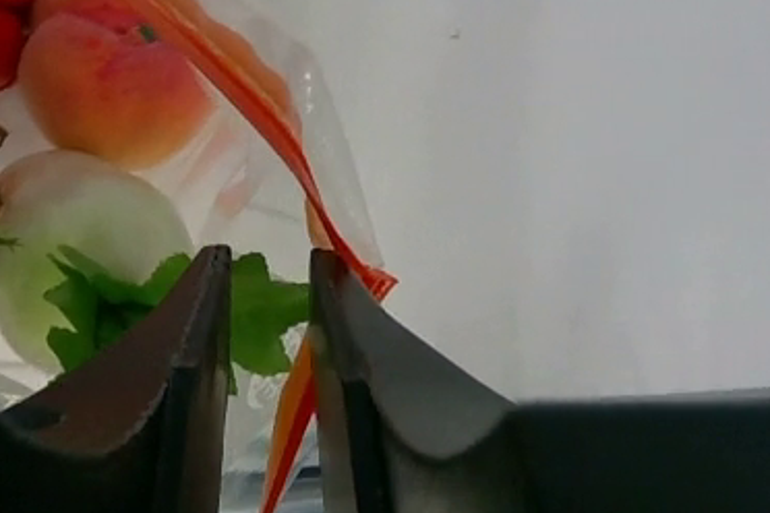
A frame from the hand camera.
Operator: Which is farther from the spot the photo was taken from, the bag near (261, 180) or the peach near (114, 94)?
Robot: the bag
